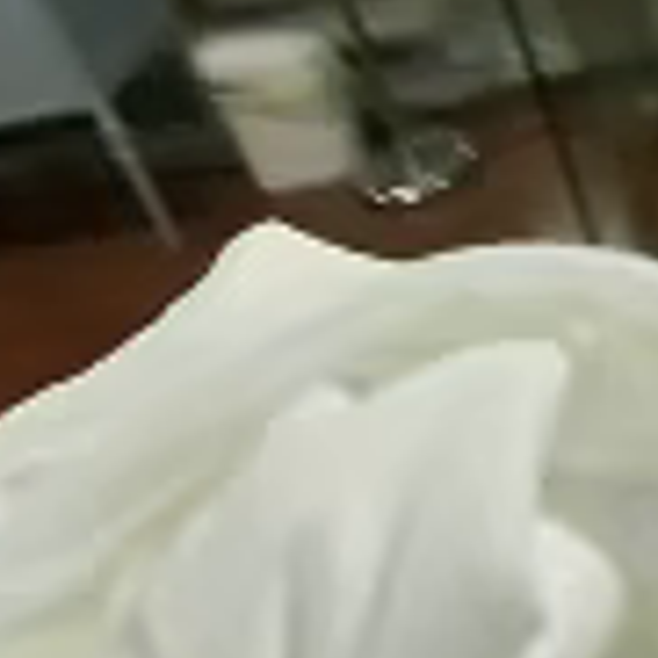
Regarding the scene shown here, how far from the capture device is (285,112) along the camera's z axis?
2917 mm

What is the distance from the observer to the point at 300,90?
9.494 feet

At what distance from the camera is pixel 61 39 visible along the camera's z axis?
289.8cm

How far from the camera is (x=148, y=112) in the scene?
3.152m
